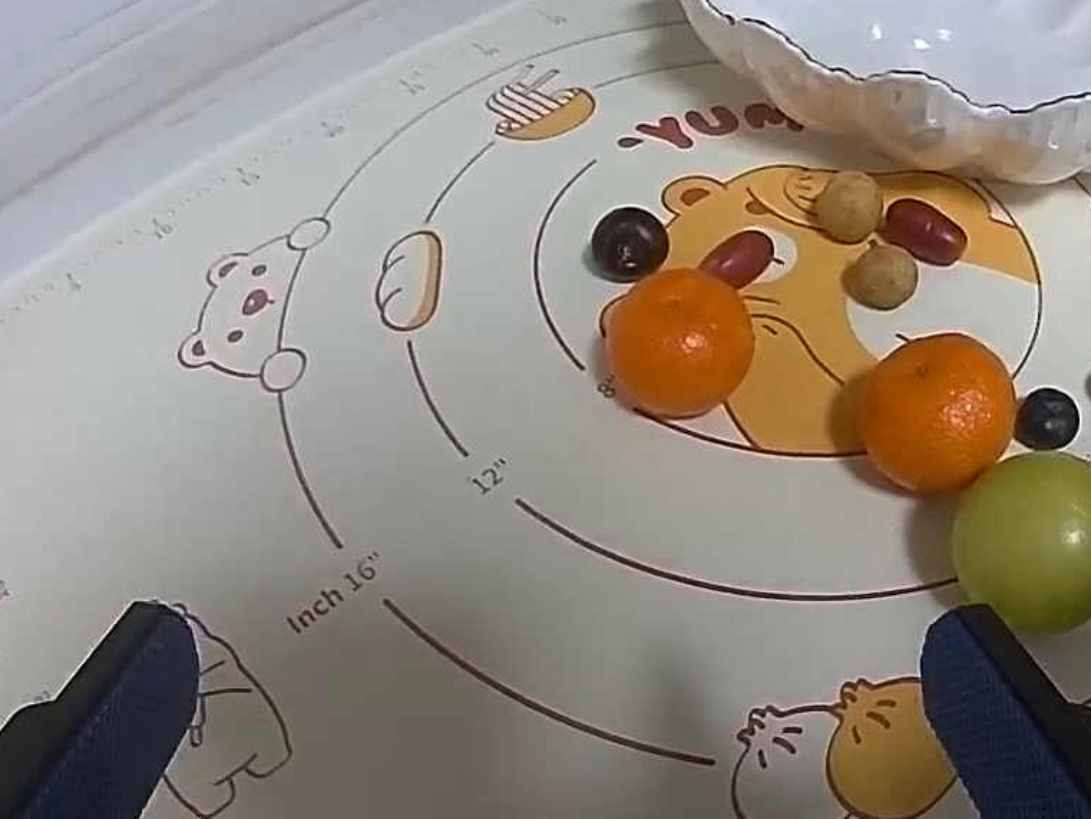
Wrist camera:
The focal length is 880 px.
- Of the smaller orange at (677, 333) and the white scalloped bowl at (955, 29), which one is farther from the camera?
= white scalloped bowl
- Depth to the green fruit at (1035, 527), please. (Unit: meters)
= 0.19
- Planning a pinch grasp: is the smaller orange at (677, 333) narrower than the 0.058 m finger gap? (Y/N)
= Y
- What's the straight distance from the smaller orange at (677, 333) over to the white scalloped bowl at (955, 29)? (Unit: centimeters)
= 30
